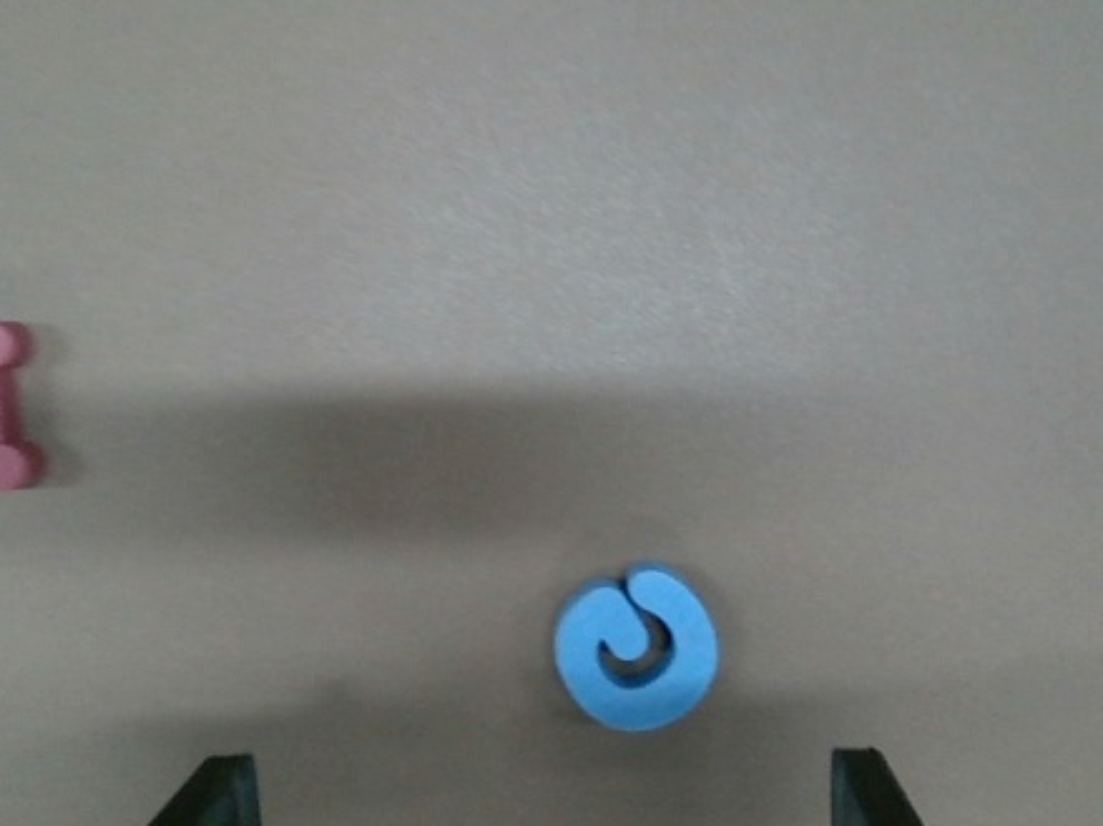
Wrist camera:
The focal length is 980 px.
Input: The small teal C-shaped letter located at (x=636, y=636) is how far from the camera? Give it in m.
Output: 0.190m
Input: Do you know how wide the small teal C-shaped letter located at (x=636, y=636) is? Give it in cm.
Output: 3.0cm
